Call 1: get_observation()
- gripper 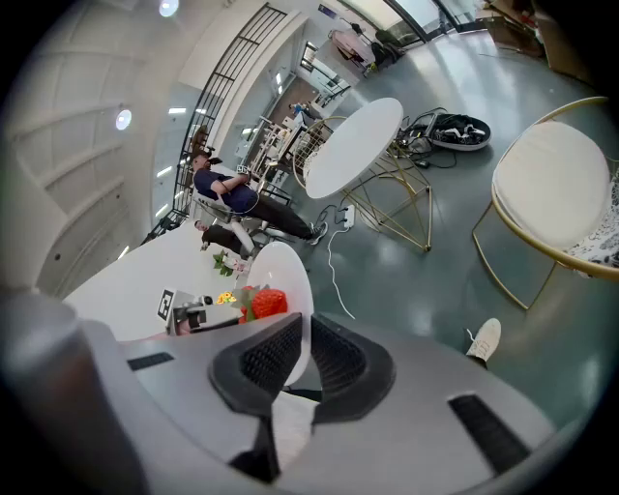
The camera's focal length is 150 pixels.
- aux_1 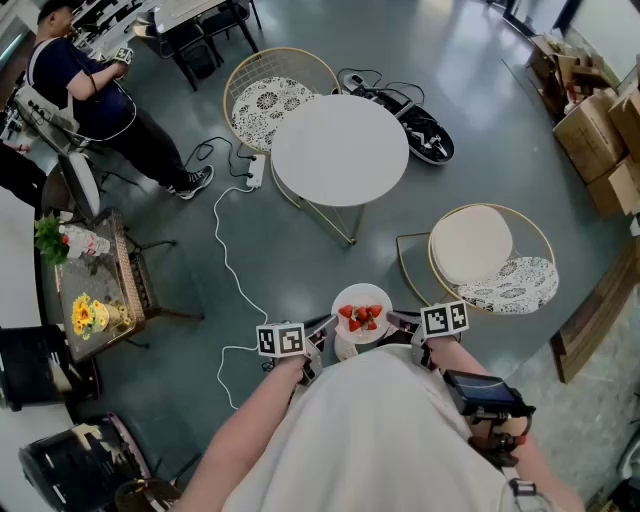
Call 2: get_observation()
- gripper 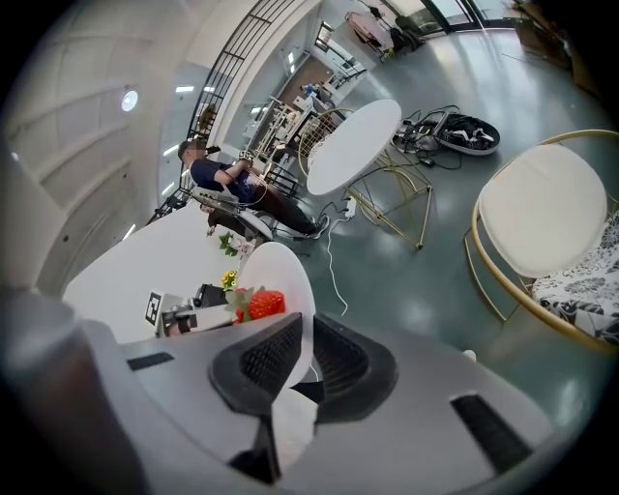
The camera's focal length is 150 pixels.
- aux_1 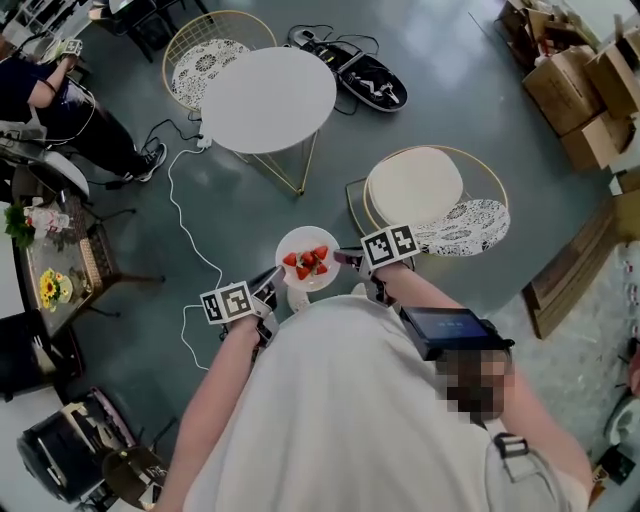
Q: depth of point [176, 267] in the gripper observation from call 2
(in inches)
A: Roughly 96.3 in.
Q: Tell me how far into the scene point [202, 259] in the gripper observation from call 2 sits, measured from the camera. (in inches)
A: Roughly 107.7 in.
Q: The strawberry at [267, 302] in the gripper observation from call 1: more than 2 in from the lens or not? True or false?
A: True.
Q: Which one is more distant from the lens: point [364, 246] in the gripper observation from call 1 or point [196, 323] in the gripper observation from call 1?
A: Point [364, 246] in the gripper observation from call 1.
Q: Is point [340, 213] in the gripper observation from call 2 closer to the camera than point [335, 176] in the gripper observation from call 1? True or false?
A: False.
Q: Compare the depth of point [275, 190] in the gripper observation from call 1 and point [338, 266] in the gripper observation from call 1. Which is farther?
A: Point [275, 190] in the gripper observation from call 1.
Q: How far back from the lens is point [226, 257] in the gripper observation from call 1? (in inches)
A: Roughly 46.8 in.
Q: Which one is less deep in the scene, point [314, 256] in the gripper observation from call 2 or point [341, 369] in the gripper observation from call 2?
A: Point [341, 369] in the gripper observation from call 2.
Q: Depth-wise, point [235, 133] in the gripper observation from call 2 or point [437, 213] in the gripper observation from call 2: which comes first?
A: Point [437, 213] in the gripper observation from call 2.
